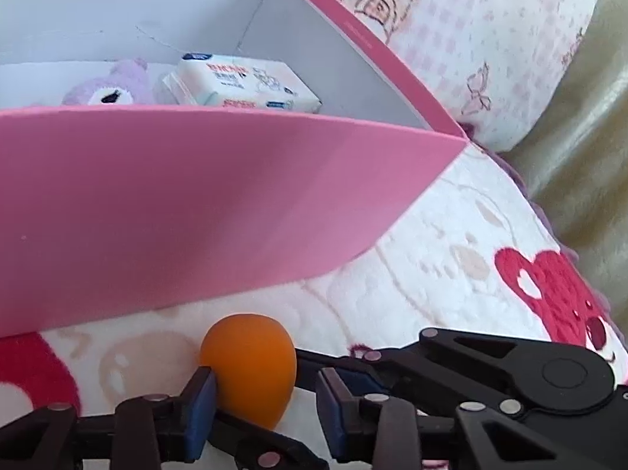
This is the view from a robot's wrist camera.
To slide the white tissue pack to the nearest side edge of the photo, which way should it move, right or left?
left

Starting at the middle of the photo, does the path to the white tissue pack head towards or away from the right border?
away from

